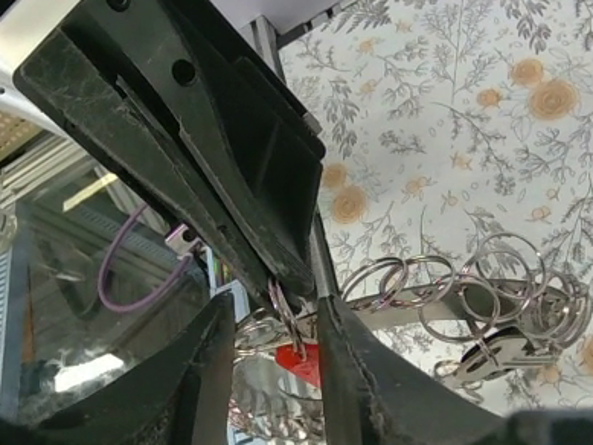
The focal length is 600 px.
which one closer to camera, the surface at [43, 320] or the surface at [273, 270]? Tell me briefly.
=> The surface at [273, 270].
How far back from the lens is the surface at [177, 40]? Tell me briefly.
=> 189mm.
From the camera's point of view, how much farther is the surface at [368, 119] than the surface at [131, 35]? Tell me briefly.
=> Approximately 423mm.
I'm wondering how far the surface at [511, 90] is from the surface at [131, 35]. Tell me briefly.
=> I get 435mm.
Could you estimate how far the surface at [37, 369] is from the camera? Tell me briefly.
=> Its depth is about 724mm.
